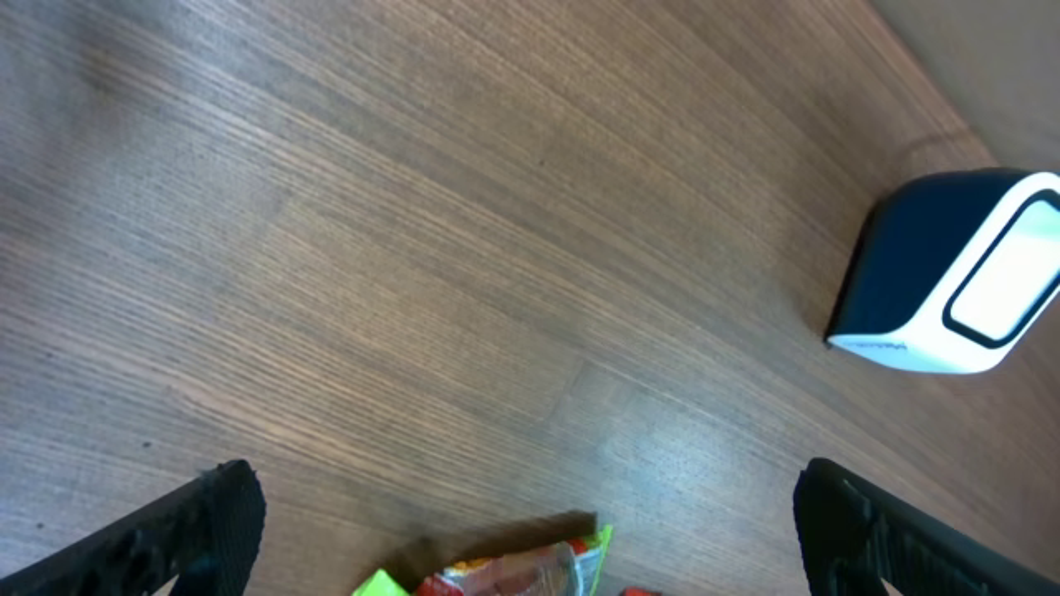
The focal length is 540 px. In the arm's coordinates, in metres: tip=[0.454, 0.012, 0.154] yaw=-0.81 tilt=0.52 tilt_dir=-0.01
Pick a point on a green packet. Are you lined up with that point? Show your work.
Green packet: pixel (554, 570)
Spot straight below the gripper: (396, 340)
Offset right in the image: about 0.074 m
Offset up in the image: about -0.119 m
Image right, in the arm's axes = (cos(yaw), sin(yaw)) = (cos(-0.81), sin(-0.81)) = (0.689, -0.724)
Image up, in the arm's axes = (-sin(yaw), cos(yaw)) = (0.724, 0.689)
Move = offset right * image right + offset up * image up = 0.074 * (0.689, -0.724) + (-0.119) * (0.724, 0.689) = (-0.035, -0.136) m
New position = tip + move = (0.454, 0.012) + (-0.035, -0.136) = (0.419, -0.124) m
Distance to move = sqrt((-0.035)^2 + (-0.136)^2) = 0.140 m
Lined up (within 0.02 m)? 0.140 >= 0.02, so no
